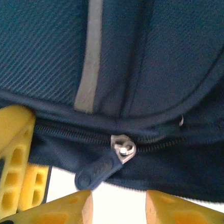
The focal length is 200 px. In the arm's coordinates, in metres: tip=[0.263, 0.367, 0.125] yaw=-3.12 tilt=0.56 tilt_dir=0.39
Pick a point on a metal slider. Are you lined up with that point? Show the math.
Metal slider: at (122, 146)
Spot straight below the gripper: (141, 166)
Gap right in the image ≈ -0.011 m
Gap up in the image ≈ 0.010 m
Image right, in the arm's axes = (cos(yaw), sin(yaw)) = (cos(-3.12), sin(-3.12)) = (-1.000, -0.022)
Image up, in the arm's axes = (-sin(yaw), cos(yaw)) = (0.022, -1.000)
Move = gap right * image right + gap up * image up = -0.011 * (-1.000, -0.022) + 0.010 * (0.022, -1.000) = (0.011, -0.010) m
New position = tip + move = (0.263, 0.367) + (0.011, -0.010) = (0.274, 0.357) m
Distance to move = sqrt(0.011^2 + (-0.010)^2) = 0.015 m
Lined up (within 0.02 m)? 0.015 < 0.02, so yes
